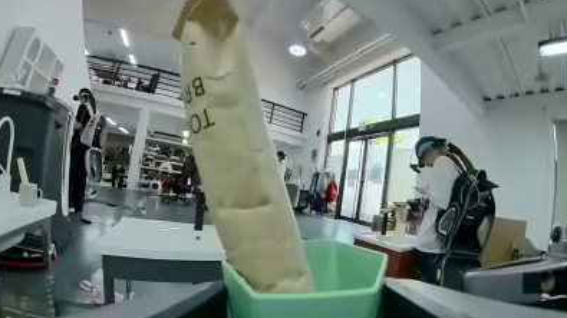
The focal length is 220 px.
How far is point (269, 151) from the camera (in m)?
0.096
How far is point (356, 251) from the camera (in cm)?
12.0
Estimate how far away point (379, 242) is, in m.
1.324
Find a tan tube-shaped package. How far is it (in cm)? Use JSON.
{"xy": [251, 211], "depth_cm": 9.0}
